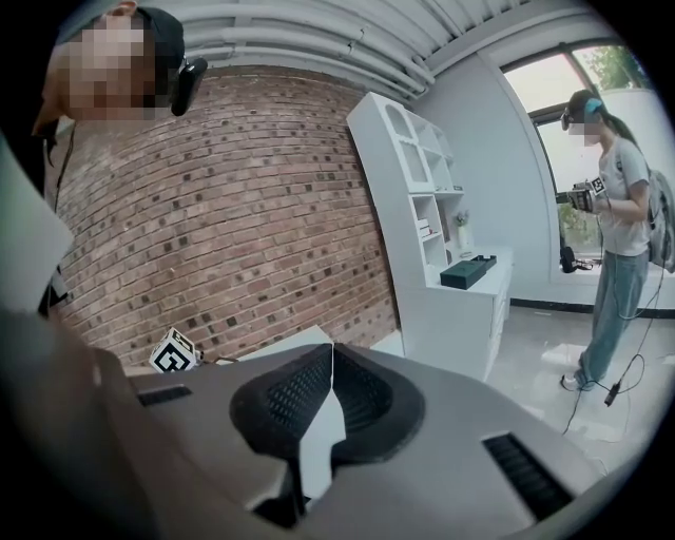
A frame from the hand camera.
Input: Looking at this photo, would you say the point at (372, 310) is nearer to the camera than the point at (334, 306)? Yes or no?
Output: no
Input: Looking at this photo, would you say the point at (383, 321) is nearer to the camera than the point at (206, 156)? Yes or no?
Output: no
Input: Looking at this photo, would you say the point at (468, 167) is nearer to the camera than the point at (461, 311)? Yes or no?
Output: no
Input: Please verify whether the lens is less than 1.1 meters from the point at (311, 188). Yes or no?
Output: yes
